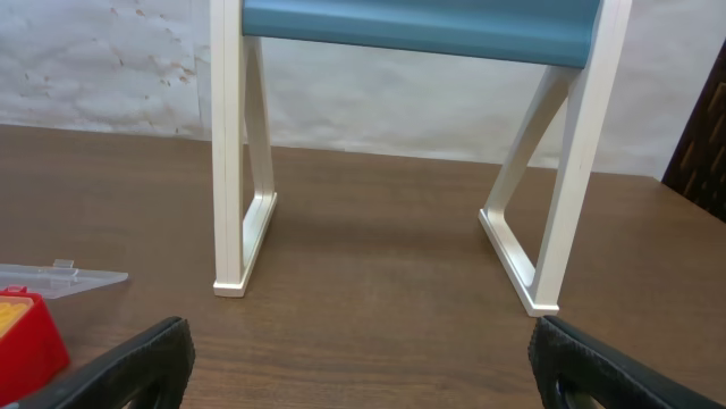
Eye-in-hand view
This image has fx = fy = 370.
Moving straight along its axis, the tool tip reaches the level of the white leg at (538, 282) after 196 mm.
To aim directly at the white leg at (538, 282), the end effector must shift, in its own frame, down.
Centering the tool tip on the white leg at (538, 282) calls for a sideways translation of 158 mm right.
